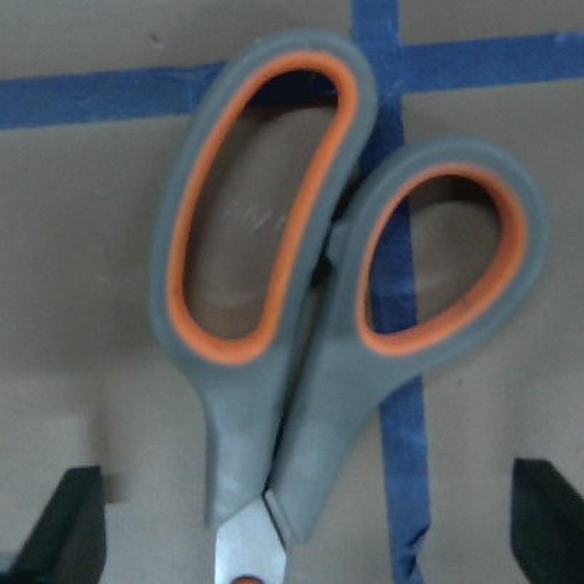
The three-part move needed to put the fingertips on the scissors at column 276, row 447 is 0.3 in to the left, 0.6 in up and 0.6 in back.
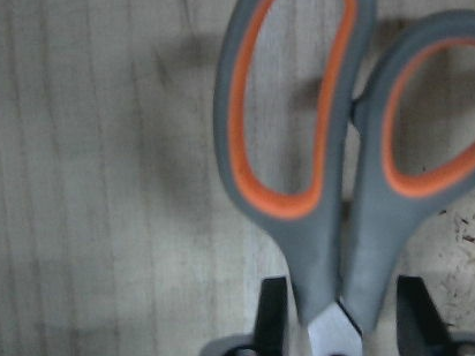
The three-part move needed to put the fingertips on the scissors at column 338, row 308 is 0.1 in to the left, 0.3 in up and 0.7 in back.
